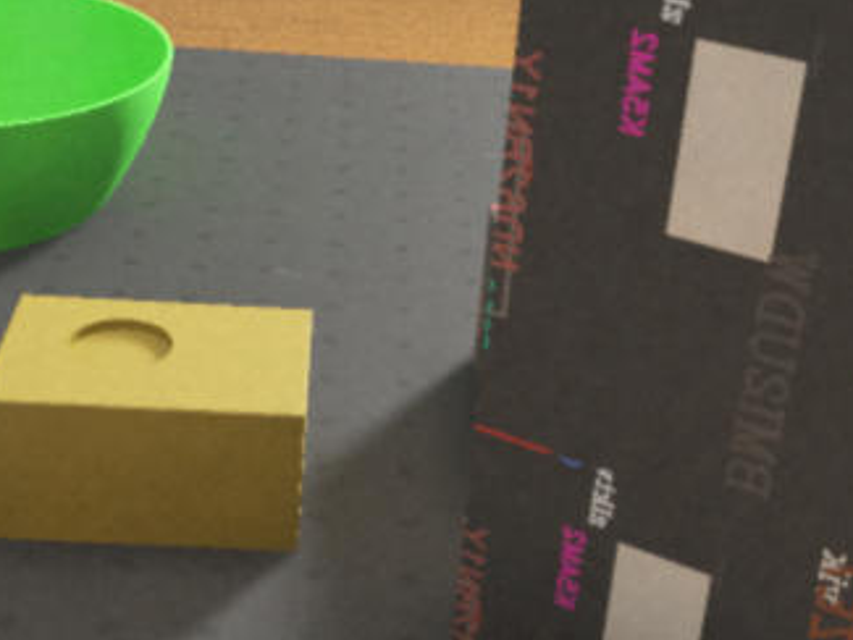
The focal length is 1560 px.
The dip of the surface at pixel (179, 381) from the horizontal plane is 0°.
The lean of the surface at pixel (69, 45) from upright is 20°.
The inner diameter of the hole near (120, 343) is 1.0 in.
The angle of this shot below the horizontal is 28°.
